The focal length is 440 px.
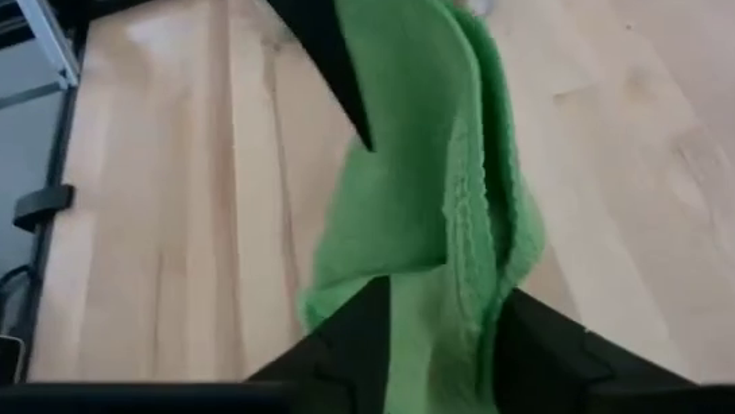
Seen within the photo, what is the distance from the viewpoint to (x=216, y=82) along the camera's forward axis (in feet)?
1.504

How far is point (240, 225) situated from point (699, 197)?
347mm

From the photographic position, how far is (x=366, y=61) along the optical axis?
128 mm

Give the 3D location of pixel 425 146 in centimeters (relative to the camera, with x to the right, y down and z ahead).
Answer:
(1.7, -1.8, 13.0)

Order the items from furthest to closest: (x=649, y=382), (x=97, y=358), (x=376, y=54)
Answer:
(x=97, y=358) → (x=376, y=54) → (x=649, y=382)

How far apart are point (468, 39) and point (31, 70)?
0.625 metres

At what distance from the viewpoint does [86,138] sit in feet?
1.532

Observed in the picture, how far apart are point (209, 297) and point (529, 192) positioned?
10.23 inches

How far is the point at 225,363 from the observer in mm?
319

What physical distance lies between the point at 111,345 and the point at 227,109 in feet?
0.758

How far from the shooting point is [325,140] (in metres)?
0.390

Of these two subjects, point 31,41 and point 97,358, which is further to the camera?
point 31,41

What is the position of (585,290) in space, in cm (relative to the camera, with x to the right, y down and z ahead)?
(14.6, 5.6, 28.2)

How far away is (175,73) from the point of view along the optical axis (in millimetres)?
480

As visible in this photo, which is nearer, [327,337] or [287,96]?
[327,337]

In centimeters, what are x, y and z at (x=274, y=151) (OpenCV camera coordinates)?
(-8.3, -4.9, 39.8)

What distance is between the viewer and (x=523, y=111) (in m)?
0.356

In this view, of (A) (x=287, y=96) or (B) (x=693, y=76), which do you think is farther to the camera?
(A) (x=287, y=96)

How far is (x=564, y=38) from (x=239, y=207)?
12.62 inches

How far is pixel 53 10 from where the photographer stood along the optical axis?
53.1cm

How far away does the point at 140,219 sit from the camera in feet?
1.312

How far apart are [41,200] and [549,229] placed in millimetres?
457

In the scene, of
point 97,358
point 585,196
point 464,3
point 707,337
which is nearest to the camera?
point 707,337
